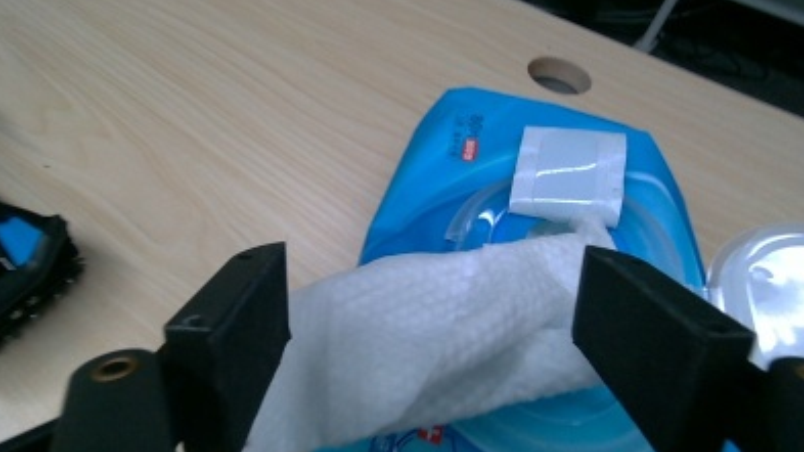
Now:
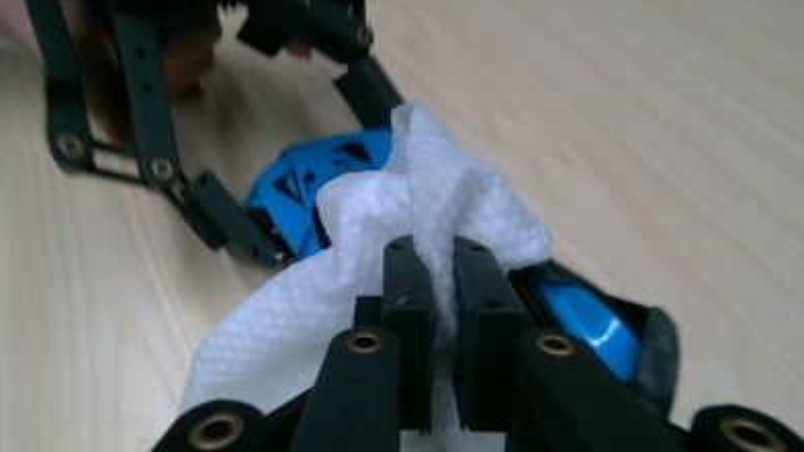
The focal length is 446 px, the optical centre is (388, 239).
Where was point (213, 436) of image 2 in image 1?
on the gripper
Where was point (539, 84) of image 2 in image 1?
[95, 80]
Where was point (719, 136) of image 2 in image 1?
[234, 90]
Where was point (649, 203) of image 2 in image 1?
[165, 149]
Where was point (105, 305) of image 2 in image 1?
out of view
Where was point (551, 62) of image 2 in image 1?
[111, 60]
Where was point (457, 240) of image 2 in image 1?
out of view
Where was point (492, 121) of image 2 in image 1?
[45, 117]
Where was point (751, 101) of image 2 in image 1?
[267, 61]
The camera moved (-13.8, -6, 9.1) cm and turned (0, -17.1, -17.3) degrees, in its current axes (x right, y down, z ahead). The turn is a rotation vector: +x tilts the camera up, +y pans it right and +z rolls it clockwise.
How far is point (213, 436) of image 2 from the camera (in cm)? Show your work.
Same point in image 1: it moves with the camera, so can't triangulate
Depth by eye ~ 5.3 cm
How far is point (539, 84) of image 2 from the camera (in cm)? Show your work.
Same point in image 1: (95, 80)
Lens distortion: small
With the camera's turn undone = (95, 80) rotated by (0, 17.1, 17.3) degrees = (307, 46)
Parallax in x = 307 - 539 = -232 px
Pixels from centre = 307 - 388 = -81 px
Depth = (focal length * move right - pixels from centre * move ahead) / parallax = (446 * (-13.8) - (-81) * 9.1) / (-232) = (-6154.8 - (-737.1)) / (-232) = -5417.7 / (-232) = 23.4 cm
